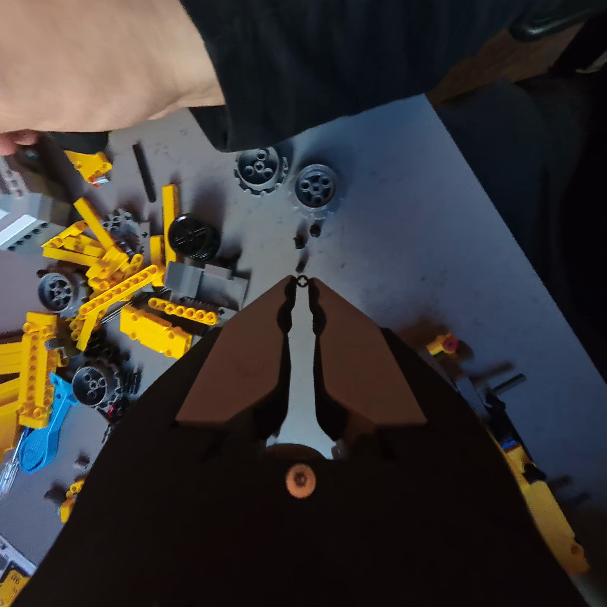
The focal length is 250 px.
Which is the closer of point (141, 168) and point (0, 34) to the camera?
point (0, 34)

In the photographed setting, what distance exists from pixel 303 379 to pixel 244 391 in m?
0.122

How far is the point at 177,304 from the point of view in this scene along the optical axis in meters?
0.193

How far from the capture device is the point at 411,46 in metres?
0.137

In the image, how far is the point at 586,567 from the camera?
13.6cm

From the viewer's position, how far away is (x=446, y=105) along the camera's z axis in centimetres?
28.5

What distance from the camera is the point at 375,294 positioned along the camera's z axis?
0.597ft

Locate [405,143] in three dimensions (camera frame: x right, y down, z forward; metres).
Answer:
(0.072, -0.112, 0.179)

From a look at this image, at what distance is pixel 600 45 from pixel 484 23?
29.9 cm

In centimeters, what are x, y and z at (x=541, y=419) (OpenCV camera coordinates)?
(15.7, 7.6, 16.8)

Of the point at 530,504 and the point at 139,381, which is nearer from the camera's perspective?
the point at 530,504

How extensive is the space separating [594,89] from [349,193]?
0.279m

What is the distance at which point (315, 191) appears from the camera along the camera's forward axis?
177mm

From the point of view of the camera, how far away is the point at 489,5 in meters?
0.141

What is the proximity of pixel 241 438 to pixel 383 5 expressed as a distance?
0.184m

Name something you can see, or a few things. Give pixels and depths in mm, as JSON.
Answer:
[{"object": "grey table", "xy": [410, 230], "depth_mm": 179}]

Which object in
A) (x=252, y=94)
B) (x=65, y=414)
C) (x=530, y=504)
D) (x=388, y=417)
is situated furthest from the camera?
(x=65, y=414)

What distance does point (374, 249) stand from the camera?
18.2 cm
